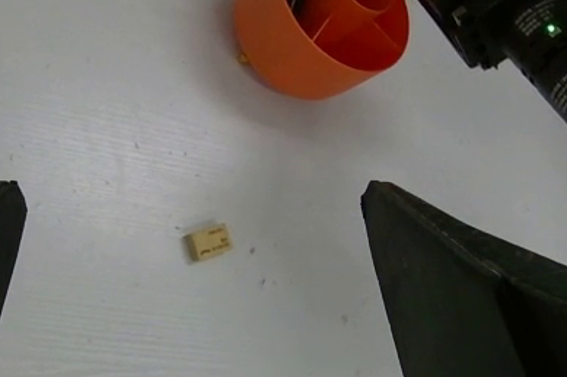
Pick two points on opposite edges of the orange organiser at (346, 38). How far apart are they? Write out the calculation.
Physical size ≈ 15.7 cm
Opposite edges: (235, 7), (404, 46)
Apparent size = √((404 − 235)² + (46 − 7)²) = 173 px
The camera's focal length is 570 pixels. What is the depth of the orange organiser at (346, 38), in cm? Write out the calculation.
Depth = focal length × physical size ÷ apparent size = 570 × 15.7 ÷ 173 = 51.7 cm
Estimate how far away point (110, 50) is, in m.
0.472
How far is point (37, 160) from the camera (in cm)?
41.5
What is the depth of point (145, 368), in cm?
40.6
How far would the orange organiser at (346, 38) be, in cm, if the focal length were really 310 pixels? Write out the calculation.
Depth = focal length × physical size ÷ apparent size = 310 × 15.7 ÷ 173 = 28.1 cm
